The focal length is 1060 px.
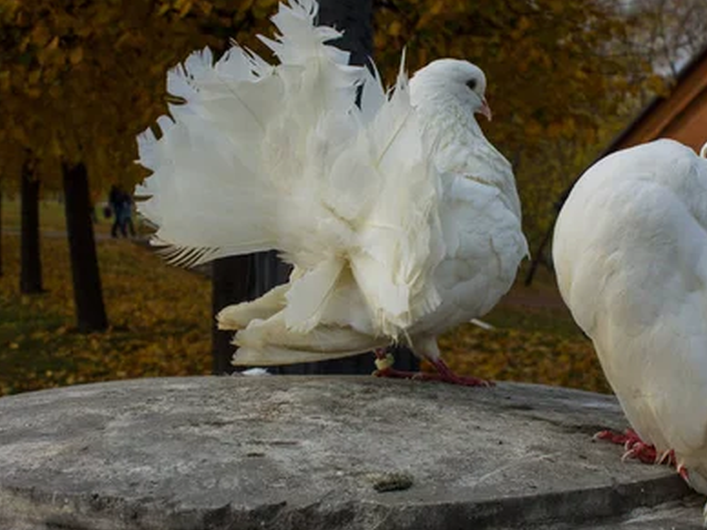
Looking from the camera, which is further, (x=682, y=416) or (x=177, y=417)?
(x=177, y=417)

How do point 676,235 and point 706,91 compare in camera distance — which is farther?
point 706,91

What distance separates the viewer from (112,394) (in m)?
3.33

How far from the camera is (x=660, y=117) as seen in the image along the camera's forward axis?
54.0 feet

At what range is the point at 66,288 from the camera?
2000cm

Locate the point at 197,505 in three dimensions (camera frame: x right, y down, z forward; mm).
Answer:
(-297, 461, 2066)

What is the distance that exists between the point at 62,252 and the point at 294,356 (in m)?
28.7

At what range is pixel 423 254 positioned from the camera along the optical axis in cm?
302

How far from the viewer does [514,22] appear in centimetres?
752

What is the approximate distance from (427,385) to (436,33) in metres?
4.10

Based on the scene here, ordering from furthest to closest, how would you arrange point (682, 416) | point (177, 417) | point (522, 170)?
point (522, 170)
point (177, 417)
point (682, 416)

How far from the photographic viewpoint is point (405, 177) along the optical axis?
3.11m

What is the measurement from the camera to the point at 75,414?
296cm

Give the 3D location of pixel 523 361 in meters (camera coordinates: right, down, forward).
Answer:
(1.82, 1.03, 11.28)

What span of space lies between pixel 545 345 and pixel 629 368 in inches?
408

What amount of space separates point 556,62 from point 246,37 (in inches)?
87.9

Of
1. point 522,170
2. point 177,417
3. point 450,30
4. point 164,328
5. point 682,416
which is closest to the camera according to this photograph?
point 682,416

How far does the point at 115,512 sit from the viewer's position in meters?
2.11

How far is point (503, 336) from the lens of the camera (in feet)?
44.3

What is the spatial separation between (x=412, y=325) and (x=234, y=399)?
589 mm

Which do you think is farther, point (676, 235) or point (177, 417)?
point (177, 417)

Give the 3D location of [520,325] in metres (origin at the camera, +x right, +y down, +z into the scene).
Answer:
(3.01, 1.09, 19.07)

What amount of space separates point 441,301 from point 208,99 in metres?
0.95
